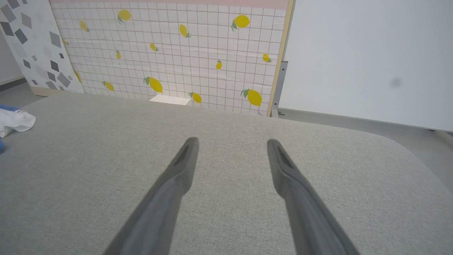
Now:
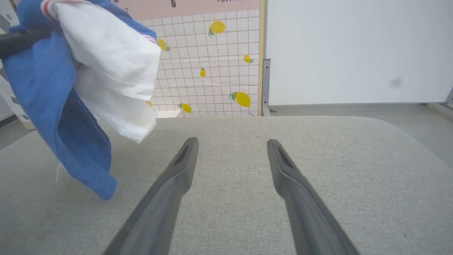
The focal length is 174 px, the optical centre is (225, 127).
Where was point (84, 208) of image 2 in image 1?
[96, 182]
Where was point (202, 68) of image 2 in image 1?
[219, 61]
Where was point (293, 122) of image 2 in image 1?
[308, 128]
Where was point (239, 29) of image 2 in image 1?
[262, 27]
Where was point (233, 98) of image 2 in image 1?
[245, 95]
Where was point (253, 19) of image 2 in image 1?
[279, 19]
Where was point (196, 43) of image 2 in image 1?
[218, 34]
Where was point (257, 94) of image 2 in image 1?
[269, 94]
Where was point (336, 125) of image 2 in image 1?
[349, 139]
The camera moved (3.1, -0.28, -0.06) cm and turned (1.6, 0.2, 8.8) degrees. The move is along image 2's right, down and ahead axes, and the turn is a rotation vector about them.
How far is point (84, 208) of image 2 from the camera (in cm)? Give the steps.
Match in image 1: (96, 182)
Lens distortion: too large to triangulate
Depth by eye: about 23.5 cm
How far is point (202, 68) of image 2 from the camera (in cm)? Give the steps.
Match in image 1: (219, 61)
Lens distortion: small
Corrected for the turn = (219, 61) rotated by (-1.6, -0.2, -8.8) degrees = (209, 68)
Disparity in x = 209 - 202 = 7 px, too small to triangulate
Depth by eye: about 81.4 cm
